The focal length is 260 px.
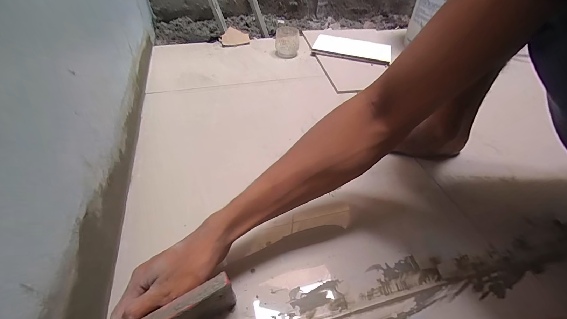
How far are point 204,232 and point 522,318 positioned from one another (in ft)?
1.37

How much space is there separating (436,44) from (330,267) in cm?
30.3

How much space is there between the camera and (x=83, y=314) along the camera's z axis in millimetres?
278

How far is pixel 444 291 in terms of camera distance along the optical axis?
1.083ft

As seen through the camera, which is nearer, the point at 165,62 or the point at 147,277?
the point at 147,277

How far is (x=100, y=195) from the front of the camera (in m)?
0.36

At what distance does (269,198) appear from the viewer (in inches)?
11.76

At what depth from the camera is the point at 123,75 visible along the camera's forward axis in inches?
22.54

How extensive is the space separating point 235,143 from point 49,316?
512 mm

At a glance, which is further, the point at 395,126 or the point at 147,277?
the point at 395,126

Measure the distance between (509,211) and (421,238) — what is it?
188mm

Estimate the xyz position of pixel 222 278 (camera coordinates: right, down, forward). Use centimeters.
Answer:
(-6.3, 12.2, 26.5)

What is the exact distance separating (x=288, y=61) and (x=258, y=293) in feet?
2.26

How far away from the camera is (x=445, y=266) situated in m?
0.38

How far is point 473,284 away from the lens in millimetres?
337

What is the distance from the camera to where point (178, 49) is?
2.782 feet

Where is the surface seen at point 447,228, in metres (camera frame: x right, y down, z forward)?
(0.267, 0.113, 0.418)

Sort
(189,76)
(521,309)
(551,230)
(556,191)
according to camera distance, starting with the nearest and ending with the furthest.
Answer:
1. (521,309)
2. (551,230)
3. (556,191)
4. (189,76)

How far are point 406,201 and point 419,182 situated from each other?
61 mm

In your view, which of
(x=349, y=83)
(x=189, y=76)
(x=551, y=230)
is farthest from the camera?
(x=349, y=83)

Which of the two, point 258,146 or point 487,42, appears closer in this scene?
point 487,42

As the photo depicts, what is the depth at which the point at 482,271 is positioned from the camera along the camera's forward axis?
1.214ft

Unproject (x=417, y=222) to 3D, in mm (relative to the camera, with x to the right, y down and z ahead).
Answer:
(219, 103, 420)
